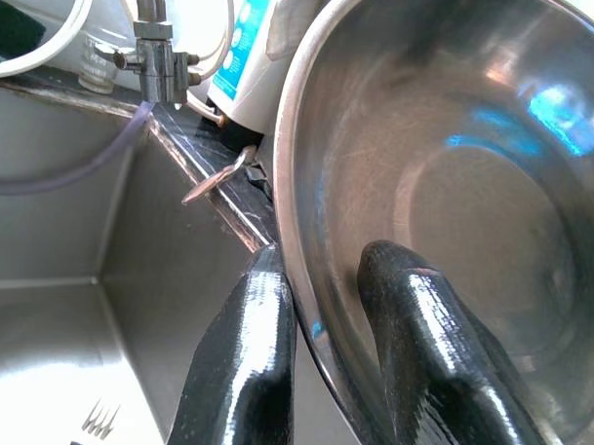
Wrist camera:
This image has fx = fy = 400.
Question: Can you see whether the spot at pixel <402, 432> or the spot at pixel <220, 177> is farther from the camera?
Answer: The spot at pixel <220, 177>.

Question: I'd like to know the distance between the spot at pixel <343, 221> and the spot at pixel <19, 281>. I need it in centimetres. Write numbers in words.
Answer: Forty-six centimetres.

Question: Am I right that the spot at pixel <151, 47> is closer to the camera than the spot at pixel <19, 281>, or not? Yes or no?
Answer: Yes.

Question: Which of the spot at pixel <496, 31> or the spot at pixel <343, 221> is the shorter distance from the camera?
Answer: The spot at pixel <343, 221>.

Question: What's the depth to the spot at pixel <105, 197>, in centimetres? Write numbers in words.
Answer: Forty-five centimetres.

